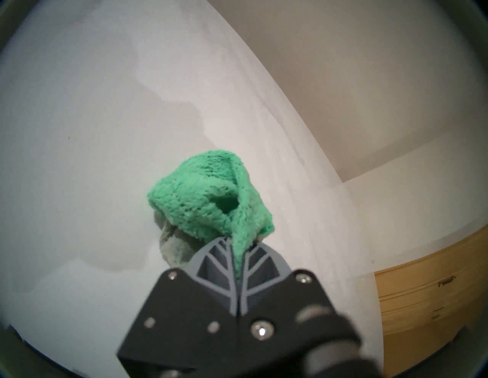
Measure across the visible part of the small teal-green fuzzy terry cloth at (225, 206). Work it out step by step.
True size ≈ 7.0 cm
Edges: (177, 168), (262, 236)
Size in the image = √((262 − 177)² + (236 − 168)²) = 109 px
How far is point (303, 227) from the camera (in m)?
0.283
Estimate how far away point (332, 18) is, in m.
0.595
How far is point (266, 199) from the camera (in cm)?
23.4
